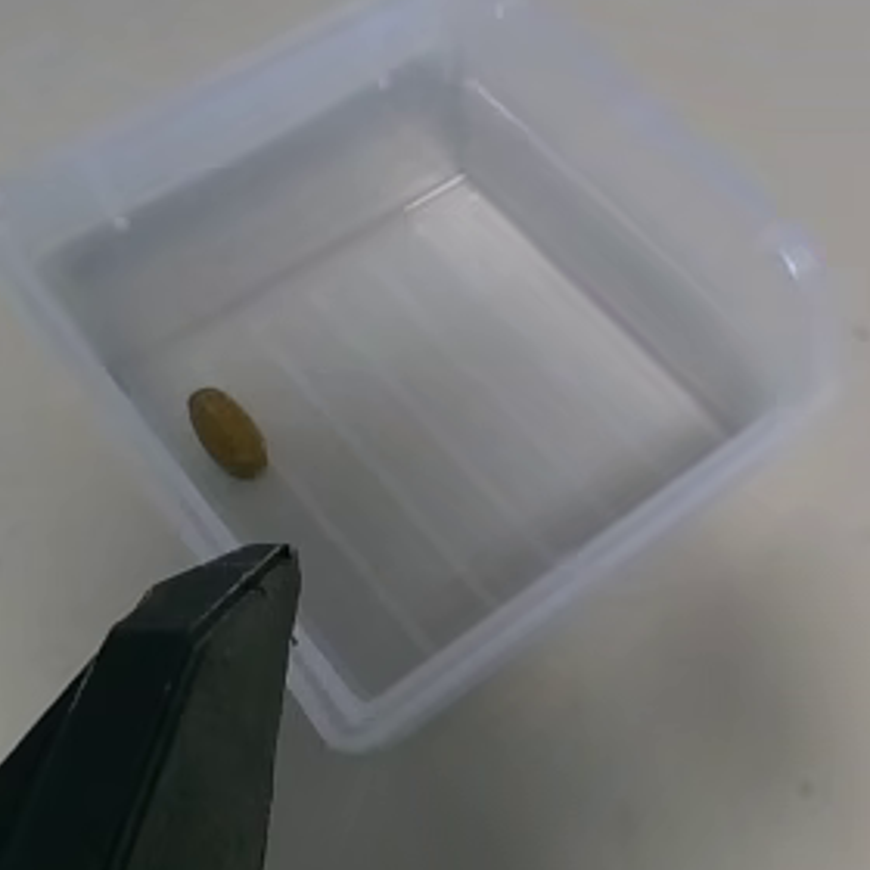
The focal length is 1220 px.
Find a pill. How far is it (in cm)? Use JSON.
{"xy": [231, 430], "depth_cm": 22.7}
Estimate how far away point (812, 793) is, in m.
0.199
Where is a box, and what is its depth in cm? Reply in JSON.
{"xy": [473, 389], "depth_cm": 24.3}
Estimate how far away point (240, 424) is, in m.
0.229
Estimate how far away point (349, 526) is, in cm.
22.7
